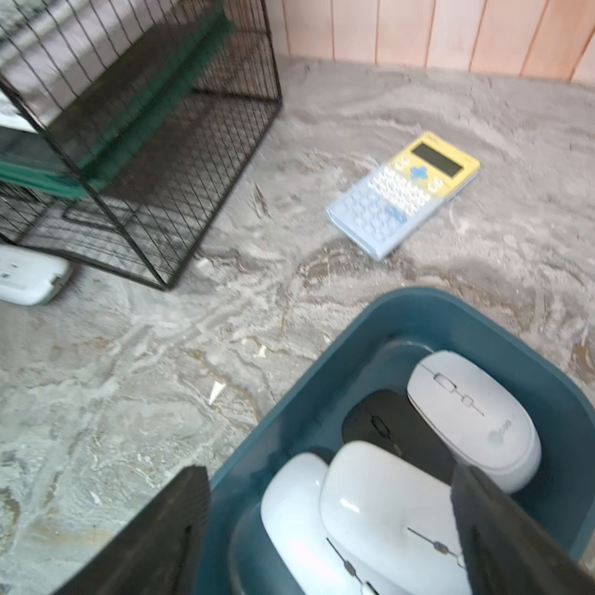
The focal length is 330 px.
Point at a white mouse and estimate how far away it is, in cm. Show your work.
Pixel: (466, 405)
Edge pixels: (450, 449), (503, 387)
Size in pixels = sqrt((503 - 450)^2 + (449 - 387)^2) = 82 px
True size ≈ 5.8 cm
Distance = focal length * true size / size in pixels = 330 * 5.8 / 82 = 23.3 cm
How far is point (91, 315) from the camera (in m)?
0.33
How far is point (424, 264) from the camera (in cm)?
33.1
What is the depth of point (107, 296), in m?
0.34
